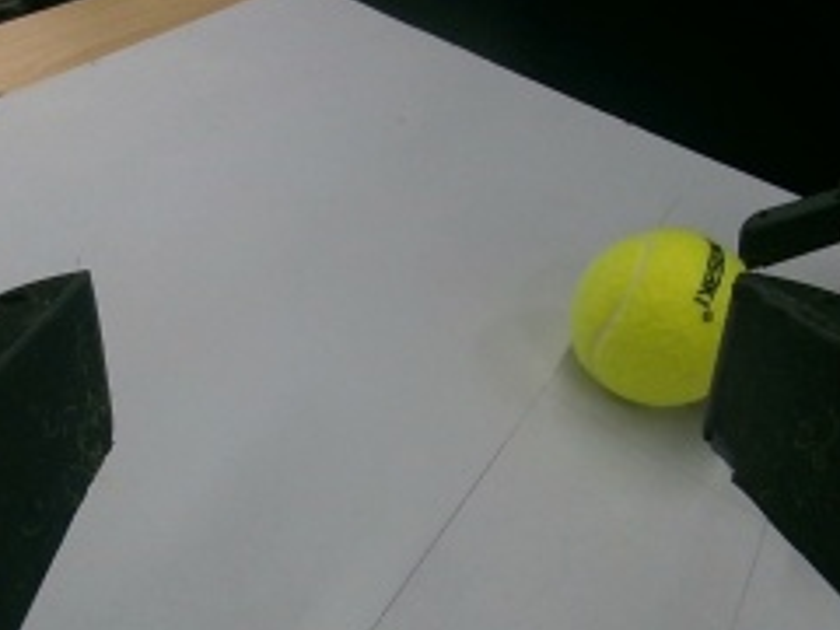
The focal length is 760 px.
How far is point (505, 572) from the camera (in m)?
0.241
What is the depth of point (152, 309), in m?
0.293
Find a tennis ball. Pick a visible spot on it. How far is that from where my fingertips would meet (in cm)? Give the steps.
Where the fingertips would meet: pixel (393, 348), depth ≈ 10.8 cm
Tennis ball: pixel (656, 316), depth ≈ 26.0 cm
Ahead = object depth - fingertip depth = 26.0 - 10.8 = 15.2 cm
Right of the fingertips ≈ 9.7 cm
Down from the fingertips ≈ -1.8 cm
Total distance = sqrt(ahead^2 + right^2 + down^2) = sqrt(15.2^2 + 9.7^2 + (-1.8)^2) = 18.1 cm
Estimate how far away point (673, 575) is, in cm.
25.0
